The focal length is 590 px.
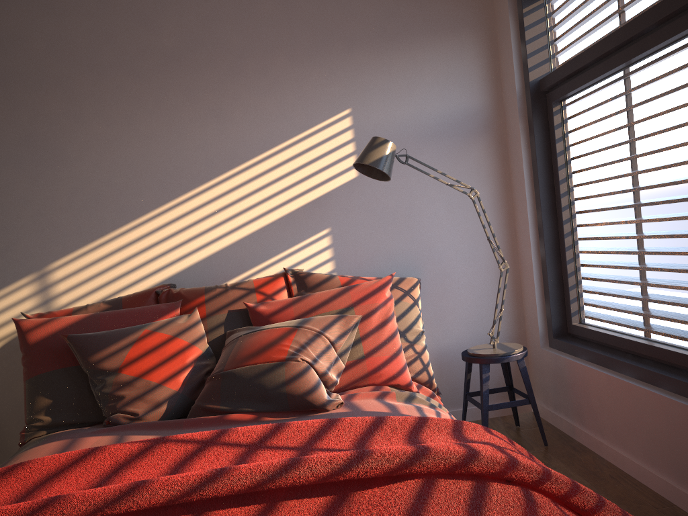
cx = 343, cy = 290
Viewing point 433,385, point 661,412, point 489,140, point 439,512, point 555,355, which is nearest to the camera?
point 439,512

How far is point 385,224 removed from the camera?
3.38 m

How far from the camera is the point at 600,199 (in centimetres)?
284

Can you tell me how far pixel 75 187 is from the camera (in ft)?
10.5

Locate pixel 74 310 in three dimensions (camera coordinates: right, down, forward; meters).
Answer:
(-1.36, 0.10, 3.00)

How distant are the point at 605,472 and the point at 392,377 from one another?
102 cm

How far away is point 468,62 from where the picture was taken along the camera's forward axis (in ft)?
11.0

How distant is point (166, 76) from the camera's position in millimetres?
3196

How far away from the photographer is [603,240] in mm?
2861

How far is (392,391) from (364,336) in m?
0.28

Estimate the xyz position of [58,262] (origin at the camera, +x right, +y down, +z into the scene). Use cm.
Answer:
(-154, -15, 321)

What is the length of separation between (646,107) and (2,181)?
123 inches

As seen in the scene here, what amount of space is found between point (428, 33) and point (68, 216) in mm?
2215

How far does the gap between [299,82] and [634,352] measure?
2185 millimetres

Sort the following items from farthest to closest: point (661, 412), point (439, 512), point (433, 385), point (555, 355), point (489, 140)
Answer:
1. point (489, 140)
2. point (555, 355)
3. point (433, 385)
4. point (661, 412)
5. point (439, 512)

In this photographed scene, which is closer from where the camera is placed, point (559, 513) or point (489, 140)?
point (559, 513)

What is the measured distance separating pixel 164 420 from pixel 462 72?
96.1 inches

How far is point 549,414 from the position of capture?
130 inches

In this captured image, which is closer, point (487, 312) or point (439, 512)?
point (439, 512)

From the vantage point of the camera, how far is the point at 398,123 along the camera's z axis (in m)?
3.34

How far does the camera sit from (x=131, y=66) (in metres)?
3.17

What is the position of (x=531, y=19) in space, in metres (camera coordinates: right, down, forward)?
(0.99, -1.43, 3.13)
